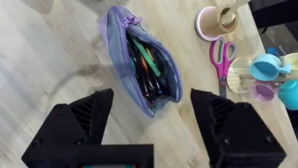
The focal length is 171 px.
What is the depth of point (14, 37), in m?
0.306
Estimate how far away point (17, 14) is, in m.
0.303
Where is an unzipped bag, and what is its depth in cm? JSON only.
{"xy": [139, 60], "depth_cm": 34.9}
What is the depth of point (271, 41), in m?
1.495
